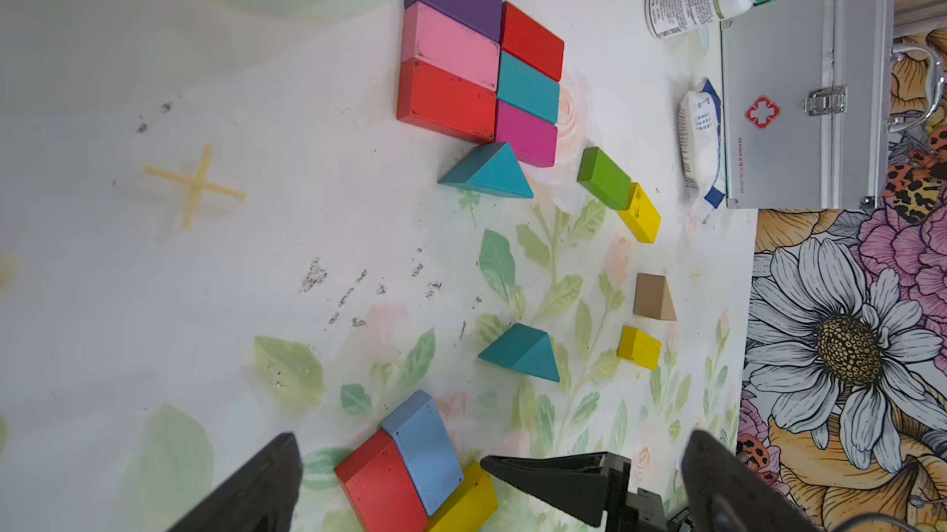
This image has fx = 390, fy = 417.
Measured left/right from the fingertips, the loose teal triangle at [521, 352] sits 1.6 centimeters right.
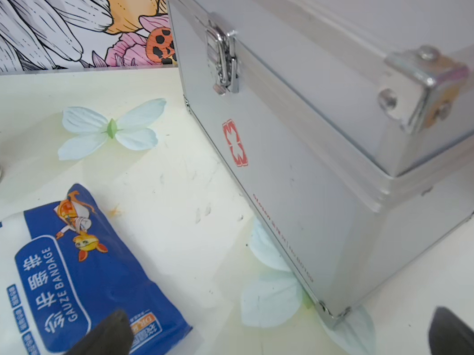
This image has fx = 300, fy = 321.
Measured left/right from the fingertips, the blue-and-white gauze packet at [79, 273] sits 11.7 centimeters left.
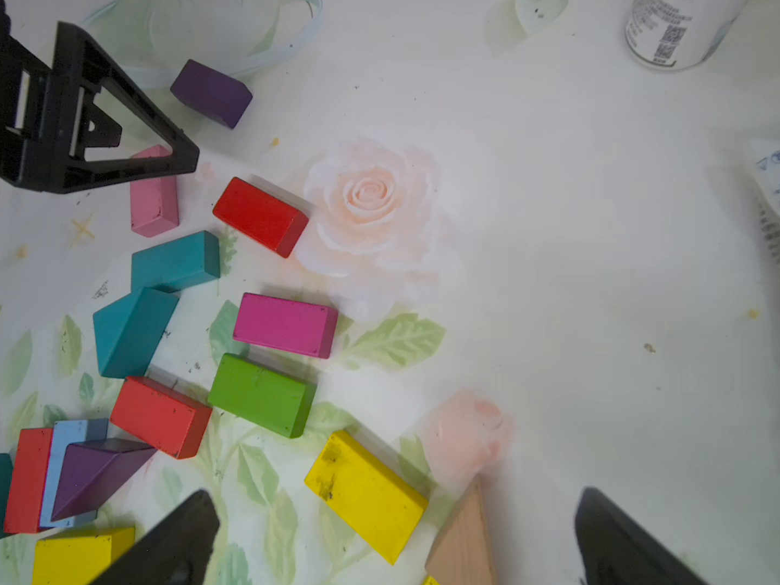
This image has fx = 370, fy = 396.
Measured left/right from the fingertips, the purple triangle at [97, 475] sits 17.7 centimeters left.
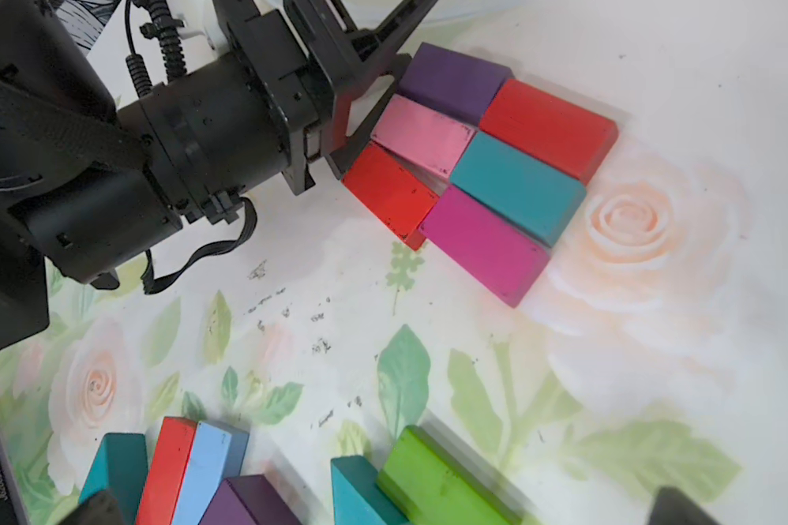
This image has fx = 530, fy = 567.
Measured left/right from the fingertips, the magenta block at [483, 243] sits 4.7 centimeters right.
